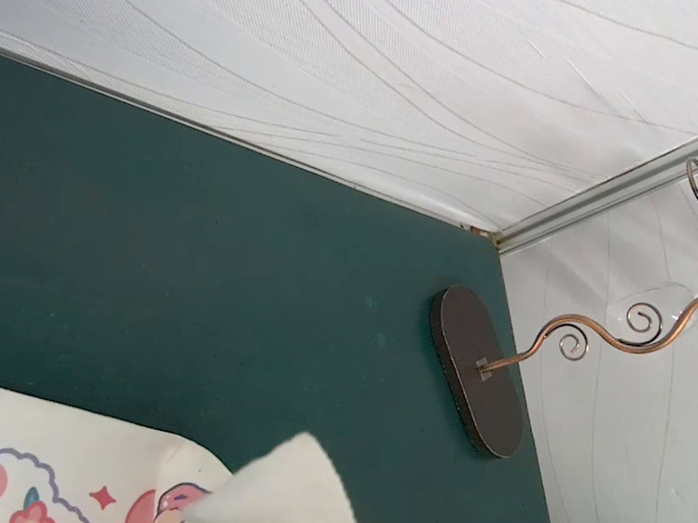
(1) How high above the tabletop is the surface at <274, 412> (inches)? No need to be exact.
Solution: Around 0 inches
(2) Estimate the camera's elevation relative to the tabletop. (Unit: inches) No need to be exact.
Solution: Around 17 inches
